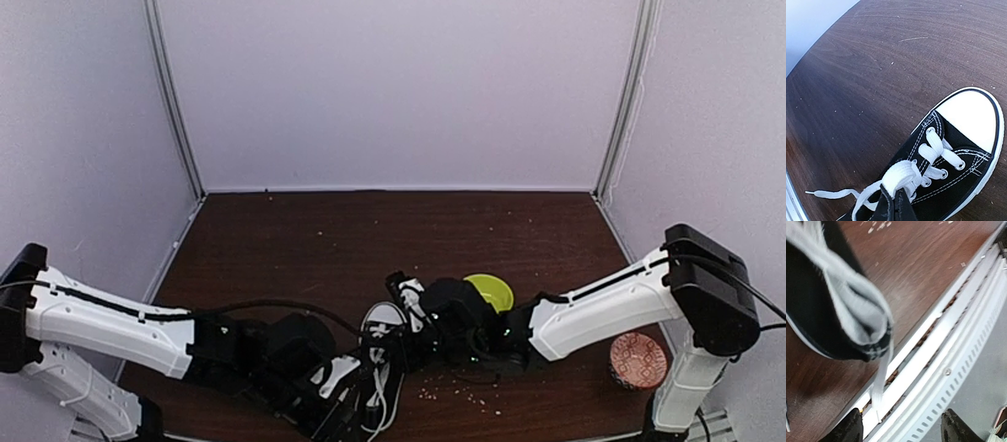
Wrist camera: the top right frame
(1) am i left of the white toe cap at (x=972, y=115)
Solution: yes
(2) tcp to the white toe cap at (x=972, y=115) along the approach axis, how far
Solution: about 0.056 meters
